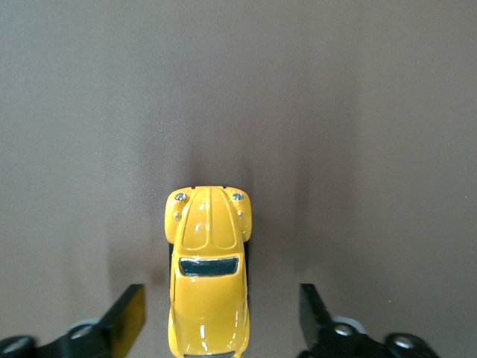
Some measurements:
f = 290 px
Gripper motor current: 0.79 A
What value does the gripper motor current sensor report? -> 0.79 A
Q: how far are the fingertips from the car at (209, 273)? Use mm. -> 29
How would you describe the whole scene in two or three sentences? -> A shiny yellow toy car is seen from above on a plain grey surface. Two dark gripper fingers reach in from the bottom corners, one on each side of the car. The rest of the surface is empty, with soft shadows across it.
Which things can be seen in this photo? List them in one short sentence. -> A yellow toy car and two dark gripper fingers are in view over a plain grey surface.
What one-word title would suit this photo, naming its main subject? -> Car
